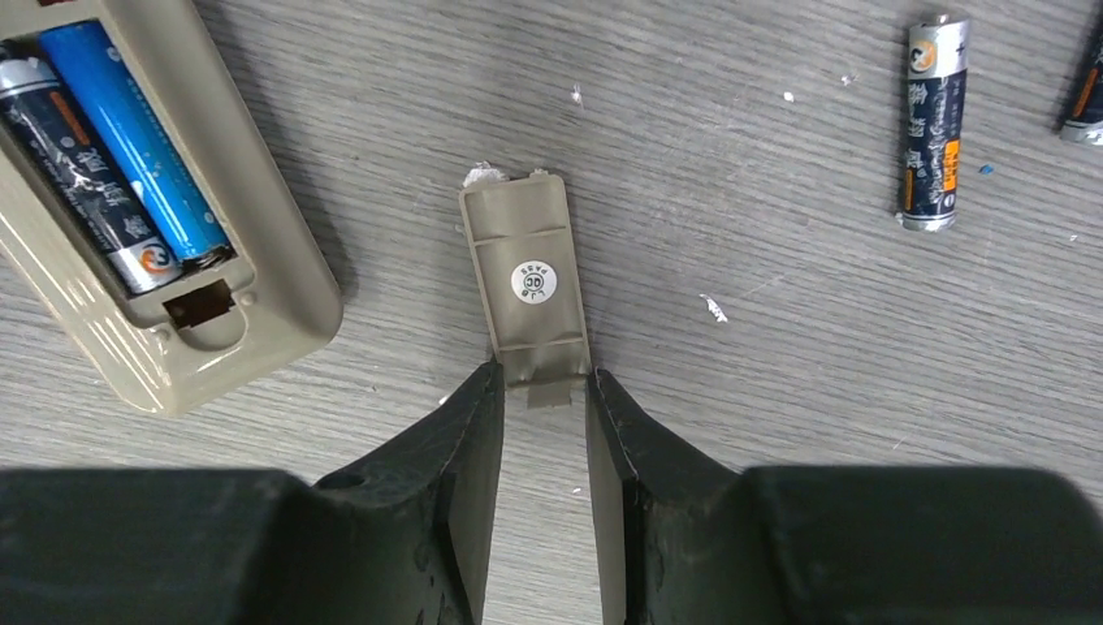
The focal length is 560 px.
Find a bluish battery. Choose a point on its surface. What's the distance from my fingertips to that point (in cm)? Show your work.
Where the fingertips would meet: pixel (543, 378), depth ≈ 14.9 cm
Bluish battery: pixel (82, 52), depth ≈ 9.7 cm
Ahead = object depth - fingertip depth = 9.7 - 14.9 = -5.2 cm
Right of the fingertips ≈ -7.9 cm
Down from the fingertips ≈ -6.2 cm
Total distance = √(ahead² + right² + down²) = √((-5.2)² + (-7.9)² + (-6.2)²) = 11.3 cm
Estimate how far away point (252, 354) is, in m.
0.121
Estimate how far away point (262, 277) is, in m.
0.117
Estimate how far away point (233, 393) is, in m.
0.156
